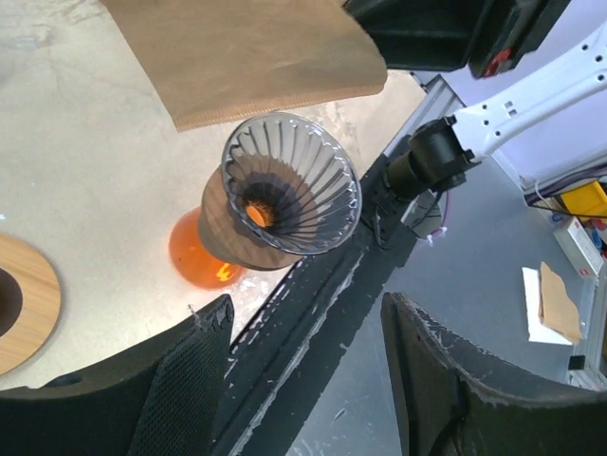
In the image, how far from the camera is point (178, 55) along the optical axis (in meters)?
0.159

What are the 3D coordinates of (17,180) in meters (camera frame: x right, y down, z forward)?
(-0.257, -0.043, 0.388)

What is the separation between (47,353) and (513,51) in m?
0.401

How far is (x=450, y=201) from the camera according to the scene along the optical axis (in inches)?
26.22

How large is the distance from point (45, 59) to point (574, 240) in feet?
2.919

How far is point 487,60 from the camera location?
168 millimetres

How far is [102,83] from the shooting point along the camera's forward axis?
454mm

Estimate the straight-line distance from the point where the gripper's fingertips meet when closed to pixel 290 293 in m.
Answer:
0.336

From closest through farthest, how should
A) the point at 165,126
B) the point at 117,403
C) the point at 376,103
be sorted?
the point at 117,403 → the point at 165,126 → the point at 376,103

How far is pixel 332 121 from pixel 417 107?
0.203m

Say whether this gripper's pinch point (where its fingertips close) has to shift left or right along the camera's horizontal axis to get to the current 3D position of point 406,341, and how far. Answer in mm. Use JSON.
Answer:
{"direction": "right", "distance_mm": 25}

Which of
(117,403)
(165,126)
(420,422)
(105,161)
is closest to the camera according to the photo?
(117,403)

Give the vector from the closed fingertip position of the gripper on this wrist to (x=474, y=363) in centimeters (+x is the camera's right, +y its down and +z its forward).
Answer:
(3.1, 0.2, -6.7)

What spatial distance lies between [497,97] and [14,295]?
0.511 m

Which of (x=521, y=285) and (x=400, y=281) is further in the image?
(x=521, y=285)

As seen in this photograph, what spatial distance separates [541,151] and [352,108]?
398mm

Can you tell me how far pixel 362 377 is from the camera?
1.592ft

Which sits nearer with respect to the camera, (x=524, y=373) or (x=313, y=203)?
(x=524, y=373)

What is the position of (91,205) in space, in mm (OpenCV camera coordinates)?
(-204, -21, 410)

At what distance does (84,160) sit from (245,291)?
20.8 cm

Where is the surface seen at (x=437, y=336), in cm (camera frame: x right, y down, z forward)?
(3.3, 2.7, 9.9)

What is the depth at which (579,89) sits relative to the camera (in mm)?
396

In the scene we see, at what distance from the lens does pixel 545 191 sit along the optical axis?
0.770 m

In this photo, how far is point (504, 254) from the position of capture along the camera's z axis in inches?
27.23

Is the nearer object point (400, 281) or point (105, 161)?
point (105, 161)

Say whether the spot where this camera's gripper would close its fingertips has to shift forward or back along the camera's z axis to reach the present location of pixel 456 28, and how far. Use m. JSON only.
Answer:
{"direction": "forward", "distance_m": 0.019}

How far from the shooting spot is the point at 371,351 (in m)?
0.502
